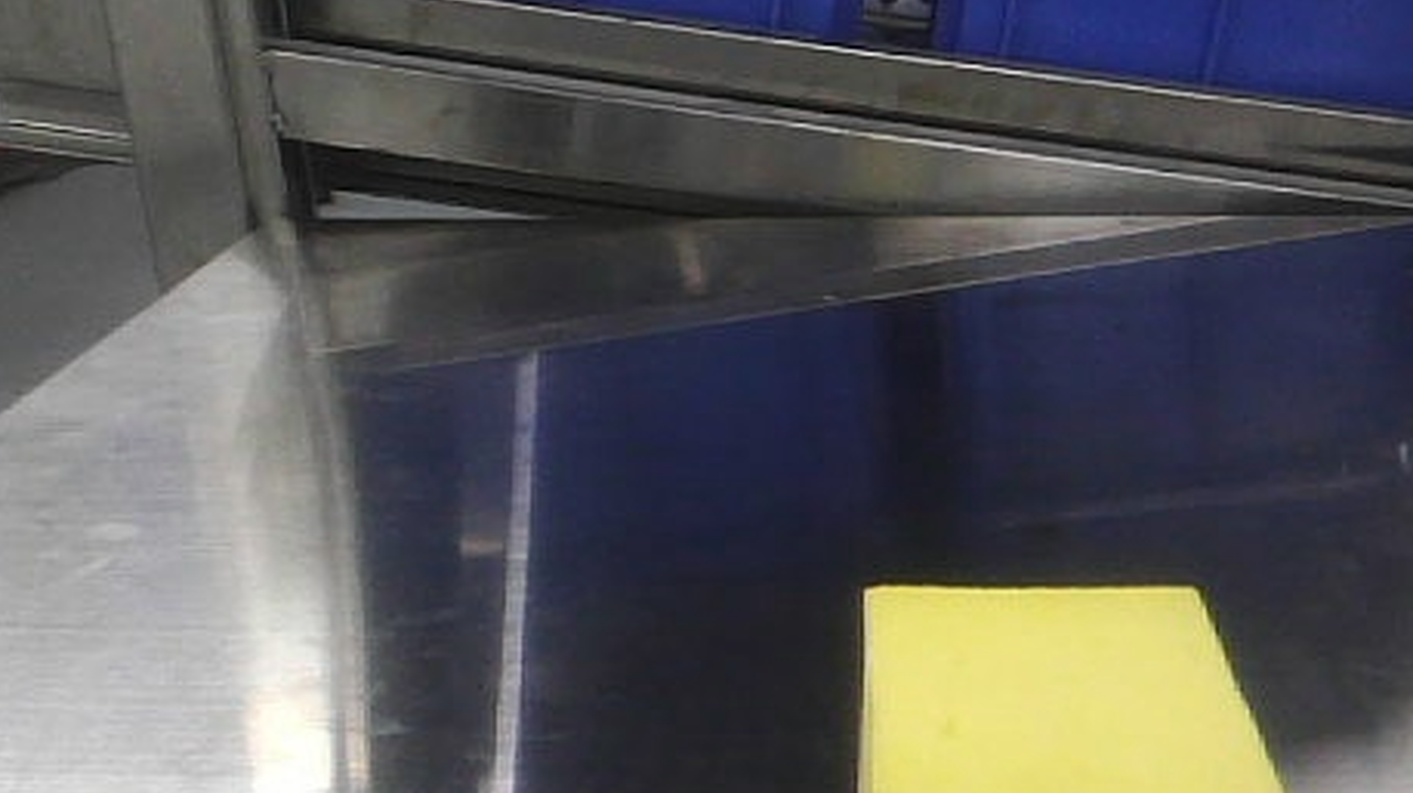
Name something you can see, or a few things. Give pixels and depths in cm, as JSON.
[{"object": "stainless steel shelf frame", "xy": [430, 180], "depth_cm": 76.7}]
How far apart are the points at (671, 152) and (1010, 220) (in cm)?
15.8
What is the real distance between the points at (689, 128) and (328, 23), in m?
0.184
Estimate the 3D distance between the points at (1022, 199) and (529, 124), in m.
0.226
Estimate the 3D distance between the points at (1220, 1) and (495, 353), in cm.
39.8
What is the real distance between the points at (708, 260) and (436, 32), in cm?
16.7
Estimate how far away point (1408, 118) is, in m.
0.738
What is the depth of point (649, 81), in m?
0.718
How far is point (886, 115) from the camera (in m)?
0.722
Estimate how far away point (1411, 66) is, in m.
0.739
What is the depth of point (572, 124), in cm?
68.6
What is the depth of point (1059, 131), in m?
0.722
